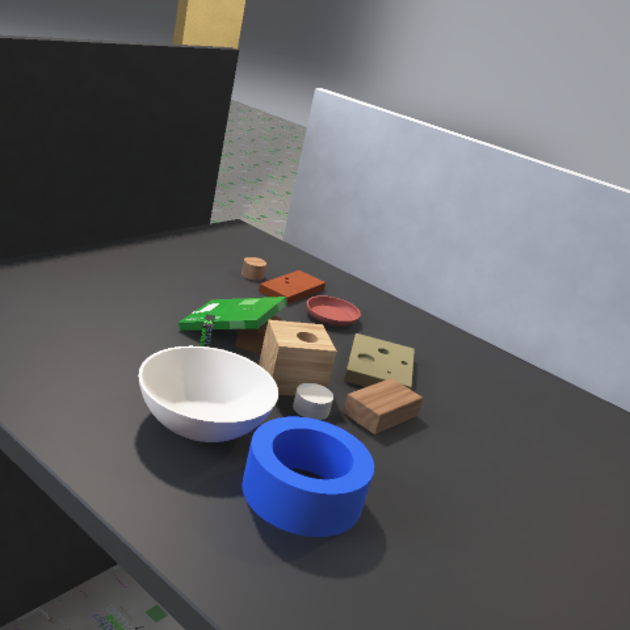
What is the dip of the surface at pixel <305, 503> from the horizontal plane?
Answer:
Approximately 90 degrees.
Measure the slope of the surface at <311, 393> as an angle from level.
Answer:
Approximately 1 degree.
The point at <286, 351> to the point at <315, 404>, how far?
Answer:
Approximately 6.7 cm.
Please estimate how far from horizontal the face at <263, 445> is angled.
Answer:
Approximately 0 degrees.
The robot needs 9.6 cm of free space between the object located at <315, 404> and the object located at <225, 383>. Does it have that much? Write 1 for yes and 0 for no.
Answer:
0
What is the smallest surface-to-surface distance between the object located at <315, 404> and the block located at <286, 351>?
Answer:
Approximately 0.5 cm.
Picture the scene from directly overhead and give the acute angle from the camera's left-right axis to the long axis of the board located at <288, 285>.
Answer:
Approximately 56 degrees.
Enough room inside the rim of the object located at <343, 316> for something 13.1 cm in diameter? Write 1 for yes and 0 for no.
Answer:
0
